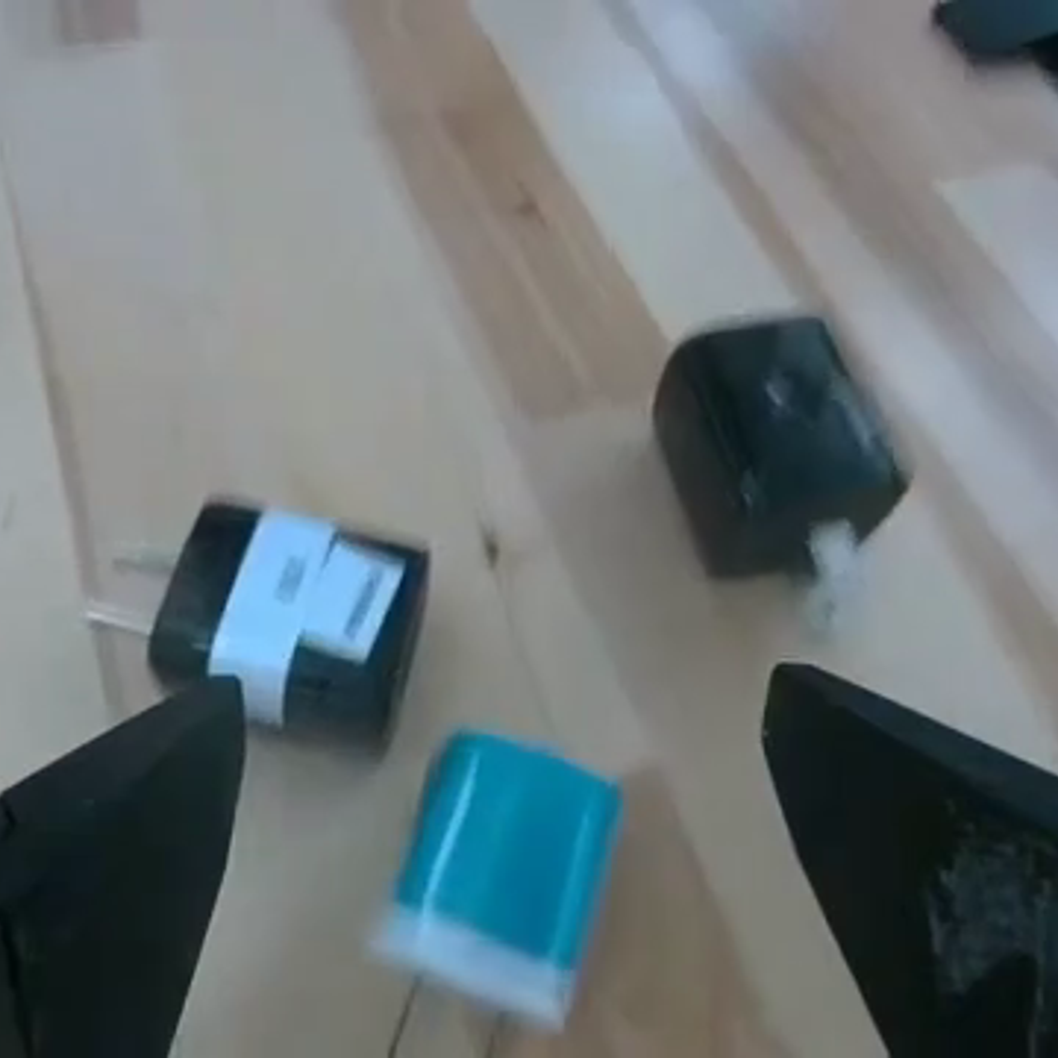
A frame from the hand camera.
**For an observer opposite the camera and looking at it, does the black block at (x=774, y=442) appear to the right of the cyan plug?**
no

**Suppose something hits the black block at (x=774, y=442) on the side opposite the cyan plug. Does the black block at (x=774, y=442) move left or right in the image?**
left

**If rows were numbered upward starting from the bottom edge, which of the black block at (x=774, y=442) or the cyan plug would be in a lower-numbered row?**
the cyan plug

